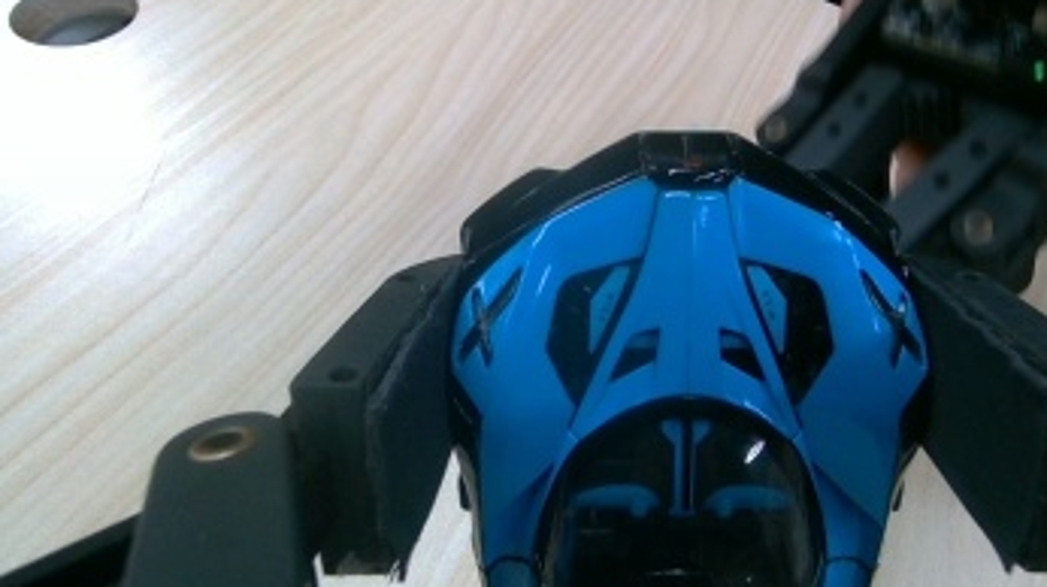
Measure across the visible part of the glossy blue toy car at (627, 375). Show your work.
Physical size ≈ 5.8 cm
Endpoints: (452, 377), (924, 373)
Size in the image = √((924 - 452)² + (377 - 373)²) = 472 px
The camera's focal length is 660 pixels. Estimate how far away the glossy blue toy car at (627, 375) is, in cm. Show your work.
Depth = focal length · physical size / size in the image = 660 · 5.8 / 472 = 8.1 cm
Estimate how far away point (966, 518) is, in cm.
22.7
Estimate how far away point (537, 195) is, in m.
0.08
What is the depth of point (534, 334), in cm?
7.7
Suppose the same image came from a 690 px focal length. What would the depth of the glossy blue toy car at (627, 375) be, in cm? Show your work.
Depth = focal length · physical size / size in the image = 690 · 5.8 / 472 = 8.5 cm
